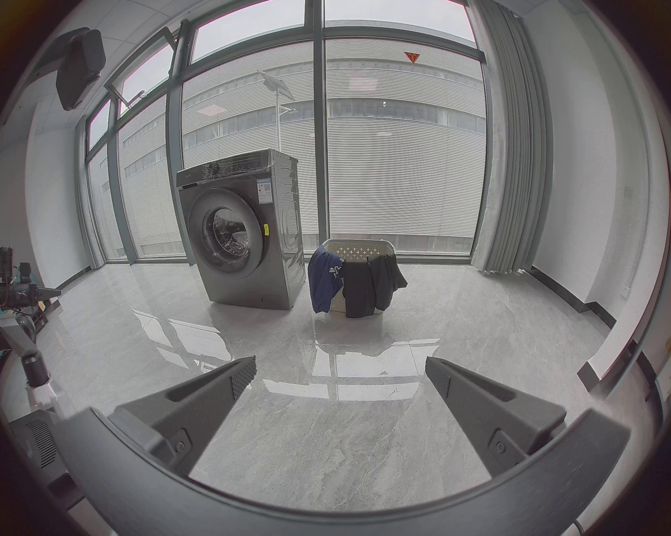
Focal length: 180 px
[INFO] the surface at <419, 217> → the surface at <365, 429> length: 1570 mm.
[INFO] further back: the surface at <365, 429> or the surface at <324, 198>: The surface at <324, 198>.
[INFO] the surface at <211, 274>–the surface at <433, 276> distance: 1576 mm.
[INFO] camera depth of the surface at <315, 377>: 646 mm.
